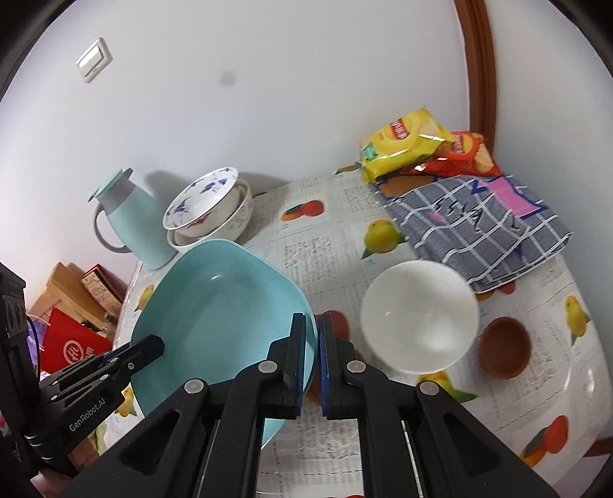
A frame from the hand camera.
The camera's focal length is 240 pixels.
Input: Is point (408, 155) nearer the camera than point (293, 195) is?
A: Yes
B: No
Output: A
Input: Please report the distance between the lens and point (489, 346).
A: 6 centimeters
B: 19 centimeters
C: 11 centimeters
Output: B
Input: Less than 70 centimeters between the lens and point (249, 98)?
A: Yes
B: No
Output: A
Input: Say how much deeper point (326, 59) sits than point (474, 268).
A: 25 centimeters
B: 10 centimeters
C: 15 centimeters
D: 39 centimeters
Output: B
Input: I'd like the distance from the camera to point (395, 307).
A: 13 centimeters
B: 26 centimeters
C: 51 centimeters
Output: B
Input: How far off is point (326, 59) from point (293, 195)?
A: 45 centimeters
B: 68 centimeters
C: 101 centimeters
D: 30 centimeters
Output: D
